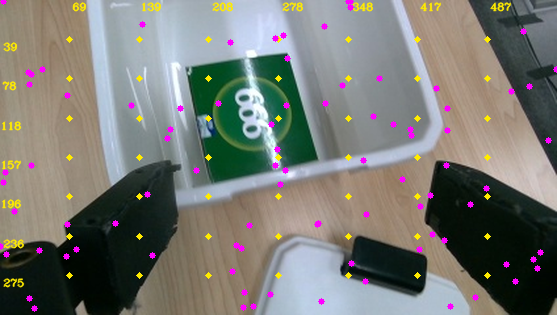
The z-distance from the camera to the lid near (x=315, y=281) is 230 millimeters.
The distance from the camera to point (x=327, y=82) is 285 millimeters.
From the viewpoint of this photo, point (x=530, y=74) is 1178 millimeters away.
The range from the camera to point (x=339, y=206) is 274 millimeters.
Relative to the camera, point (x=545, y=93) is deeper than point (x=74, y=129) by 910 millimeters.
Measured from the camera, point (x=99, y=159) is 253 millimeters away.
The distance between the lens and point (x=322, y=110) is 289 millimeters.
